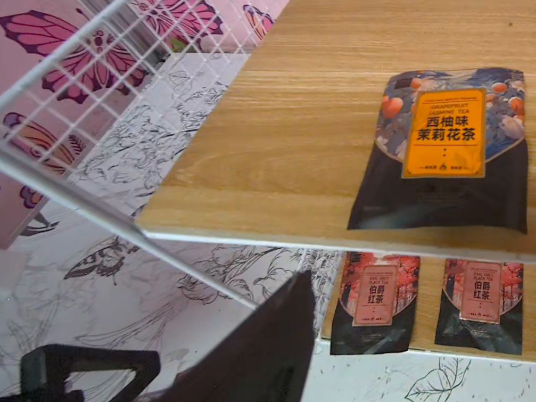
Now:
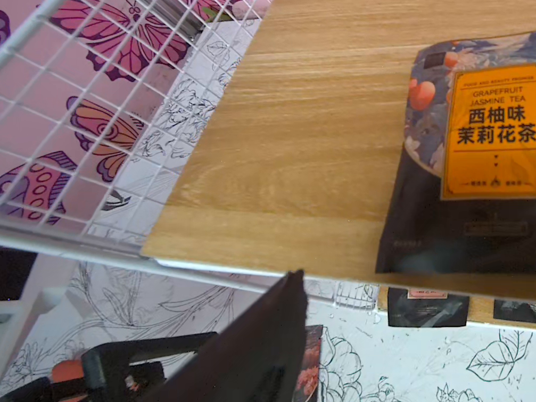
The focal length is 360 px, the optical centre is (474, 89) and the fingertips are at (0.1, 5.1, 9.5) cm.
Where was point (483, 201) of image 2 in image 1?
[432, 179]
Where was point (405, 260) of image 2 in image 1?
[371, 220]
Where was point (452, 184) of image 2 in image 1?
[411, 167]
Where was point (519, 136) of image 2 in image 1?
[463, 136]
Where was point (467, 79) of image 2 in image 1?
[428, 97]
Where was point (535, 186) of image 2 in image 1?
[471, 169]
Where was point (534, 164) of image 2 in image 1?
[472, 155]
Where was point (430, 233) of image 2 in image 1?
[392, 201]
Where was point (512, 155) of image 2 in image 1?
[456, 148]
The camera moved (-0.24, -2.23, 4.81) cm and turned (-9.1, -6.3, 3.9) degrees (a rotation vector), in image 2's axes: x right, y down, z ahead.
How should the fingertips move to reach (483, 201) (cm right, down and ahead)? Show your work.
In image 1: (432, 179)
Lens distortion: small
With the camera's turn undone = (432, 179) rotated by (9.1, 6.3, -3.9) degrees = (477, 121)
Parallax in y = 121 - 201 = -80 px
Pixels from centre = 121 - 89 = 32 px
Depth = (focal length * move down - pixels from centre * move ahead) / parallax = (360 * (-2.23) - 32 * 4.81) / (-80) = (-802.8 - 153.92) / (-80) = -956.72 / (-80) = 12.0 cm
Right of the camera ≈ 0.3 cm
Down from the camera ≈ 3.5 cm
Offset = (right, down, depth) - fingertips = (0.3, 3.5, 12.0) - (0.1, 5.1, 9.5) = (0.2, -1.6, 2.5) cm
Would the fingertips close on that exact spot? no
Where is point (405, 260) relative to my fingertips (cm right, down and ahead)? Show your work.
In image 1: (371, 220)
Lens distortion: small
With the camera's turn undone = (371, 220) rotated by (9.1, 6.3, -3.9) degrees = (423, 161)
Parallax in y = 161 - 260 = -99 px
Pixels from centre = 161 - 89 = 72 px
Depth = (focal length * move down - pixels from centre * move ahead) / parallax = (360 * (-2.23) - 72 * 4.81) / (-99) = (-802.8 - 346.32) / (-99) = -1149.12 / (-99) = 11.6 cm
Right of the camera ≈ -2.2 cm
Down from the camera ≈ 5.1 cm
Offset = (right, down, depth) - fingertips = (-2.2, 5.1, 11.6) - (0.1, 5.1, 9.5) = (-2.3, 0.0, 2.1) cm
Would the fingertips close on that exact spot? no
